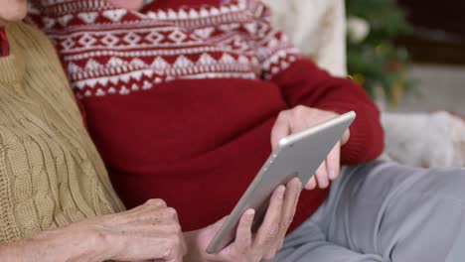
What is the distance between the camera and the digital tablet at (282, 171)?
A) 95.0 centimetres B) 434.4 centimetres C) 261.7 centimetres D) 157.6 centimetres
A) 95.0 centimetres
